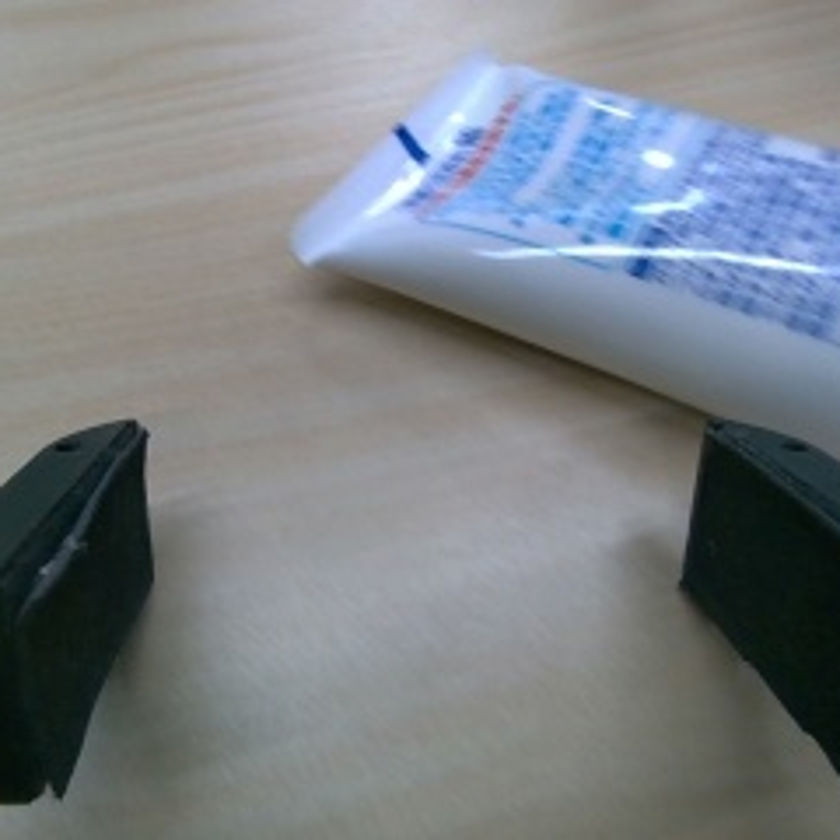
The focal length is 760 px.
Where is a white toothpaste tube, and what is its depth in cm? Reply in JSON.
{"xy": [838, 295], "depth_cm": 9.6}
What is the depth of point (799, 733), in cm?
9.9
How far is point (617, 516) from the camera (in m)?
0.11
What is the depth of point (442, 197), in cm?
12.1
